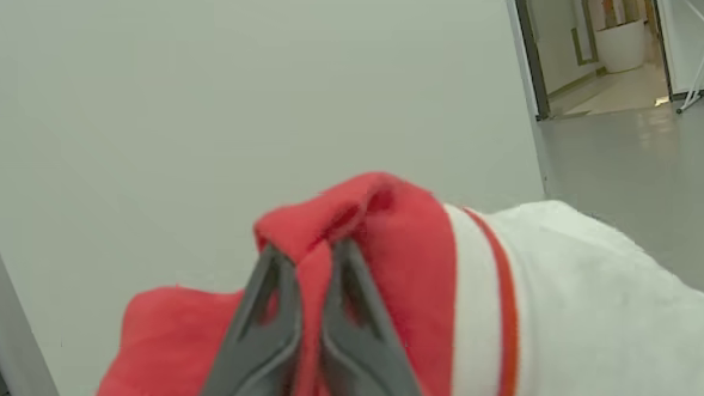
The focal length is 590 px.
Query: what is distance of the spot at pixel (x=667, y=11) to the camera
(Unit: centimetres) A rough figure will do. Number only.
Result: 374
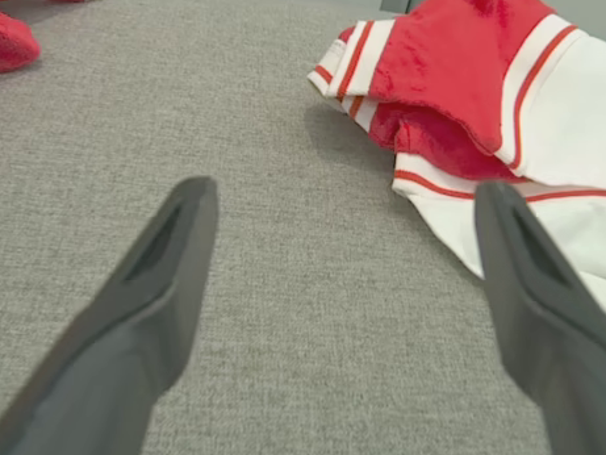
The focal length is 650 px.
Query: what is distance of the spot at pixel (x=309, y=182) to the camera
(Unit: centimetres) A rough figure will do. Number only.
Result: 26
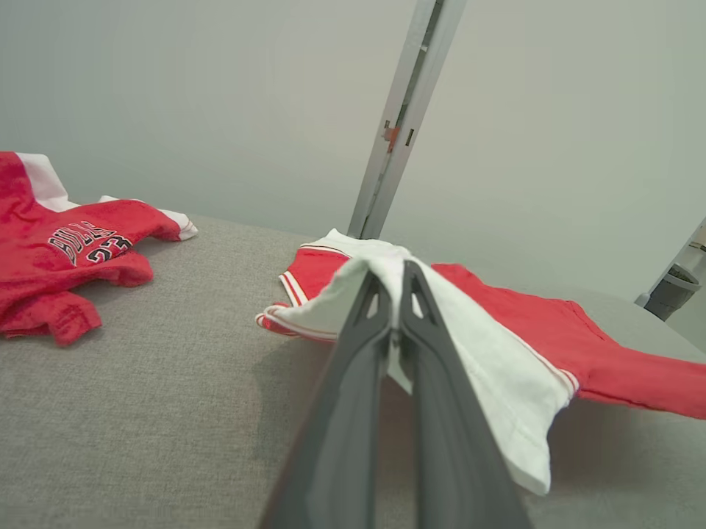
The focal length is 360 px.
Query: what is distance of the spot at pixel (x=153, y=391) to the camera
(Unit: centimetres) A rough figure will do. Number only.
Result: 24
